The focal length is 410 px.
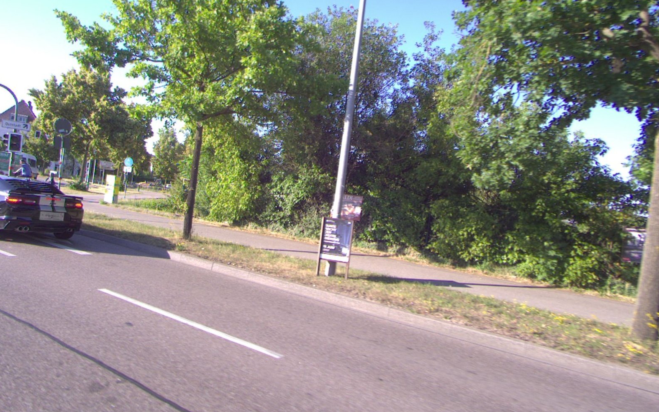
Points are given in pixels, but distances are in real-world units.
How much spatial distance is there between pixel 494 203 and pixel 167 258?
32.2 ft

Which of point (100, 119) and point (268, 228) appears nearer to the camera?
point (268, 228)

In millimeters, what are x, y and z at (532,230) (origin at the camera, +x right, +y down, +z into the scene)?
(5449, 644, 11403)

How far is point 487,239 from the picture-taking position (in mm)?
11806

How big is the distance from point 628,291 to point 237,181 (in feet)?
44.2

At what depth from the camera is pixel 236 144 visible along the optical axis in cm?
1649

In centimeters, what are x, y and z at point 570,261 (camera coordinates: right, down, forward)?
(627, 139, 1111)

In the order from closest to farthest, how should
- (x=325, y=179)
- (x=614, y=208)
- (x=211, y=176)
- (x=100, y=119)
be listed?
1. (x=614, y=208)
2. (x=325, y=179)
3. (x=211, y=176)
4. (x=100, y=119)

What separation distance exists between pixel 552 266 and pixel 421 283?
383 centimetres

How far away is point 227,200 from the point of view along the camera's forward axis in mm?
16819

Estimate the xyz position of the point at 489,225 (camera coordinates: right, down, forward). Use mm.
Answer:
(4463, 519, 11834)

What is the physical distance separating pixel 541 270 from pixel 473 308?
480 cm

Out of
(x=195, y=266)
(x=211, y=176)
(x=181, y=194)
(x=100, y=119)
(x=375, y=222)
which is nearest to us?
(x=195, y=266)

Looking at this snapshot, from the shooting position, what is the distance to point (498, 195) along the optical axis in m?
13.7

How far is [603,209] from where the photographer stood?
1098 centimetres

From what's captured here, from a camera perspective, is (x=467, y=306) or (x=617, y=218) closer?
(x=467, y=306)

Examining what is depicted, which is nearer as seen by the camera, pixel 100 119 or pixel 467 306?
pixel 467 306

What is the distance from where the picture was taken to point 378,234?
13963mm

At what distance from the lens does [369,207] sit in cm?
1422

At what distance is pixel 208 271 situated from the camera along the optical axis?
8559mm

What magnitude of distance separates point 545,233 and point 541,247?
40cm

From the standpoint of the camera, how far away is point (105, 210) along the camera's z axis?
59.4 feet

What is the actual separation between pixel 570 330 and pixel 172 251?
813 cm
